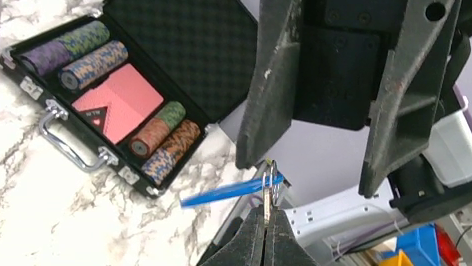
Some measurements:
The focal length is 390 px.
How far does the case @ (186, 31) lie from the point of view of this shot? 73.3 centimetres.
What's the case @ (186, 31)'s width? 40.4 centimetres.
